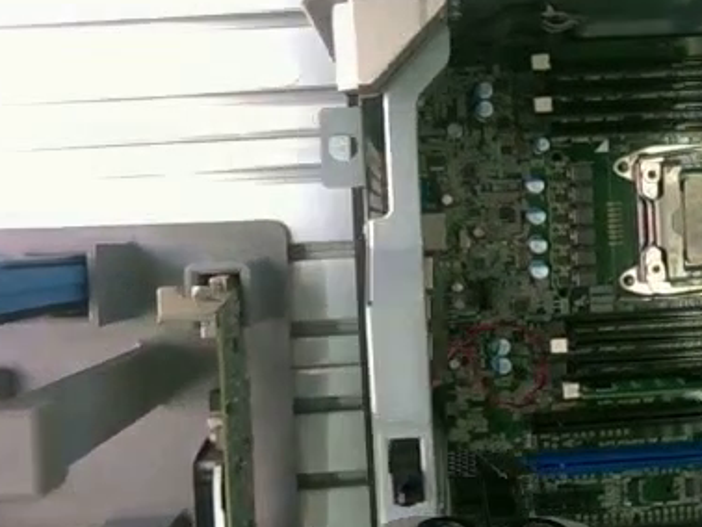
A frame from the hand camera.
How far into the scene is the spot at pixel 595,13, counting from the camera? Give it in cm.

Roughly 30.0 centimeters from the viewpoint.

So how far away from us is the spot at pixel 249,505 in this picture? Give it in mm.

I'd say 344 millimeters.

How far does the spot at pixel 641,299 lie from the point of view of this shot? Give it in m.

Looks like 0.346 meters.

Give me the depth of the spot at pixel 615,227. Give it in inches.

The camera is 13.6 inches from the spot at pixel 615,227.

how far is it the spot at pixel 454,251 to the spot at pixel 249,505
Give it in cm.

About 15.1 centimeters, straight-line.

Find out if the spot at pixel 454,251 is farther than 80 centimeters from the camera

No.

